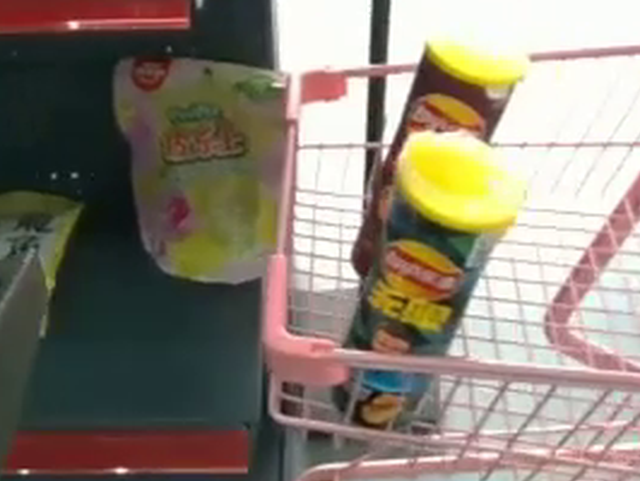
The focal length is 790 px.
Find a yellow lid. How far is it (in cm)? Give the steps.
Position in the image: (460, 186)
Endpoints: (403, 154), (517, 211)
Span in the image = √((517 − 403)² + (211 − 154)²) = 127 px
True span ≈ 6.5 cm
Distance = focal length × true span / span in the image = 790 × 6.5 / 127 = 40.4 cm
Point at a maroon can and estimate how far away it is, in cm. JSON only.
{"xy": [465, 75], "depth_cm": 49.8}
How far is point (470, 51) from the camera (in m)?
0.503
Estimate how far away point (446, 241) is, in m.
0.410
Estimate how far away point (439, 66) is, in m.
0.503
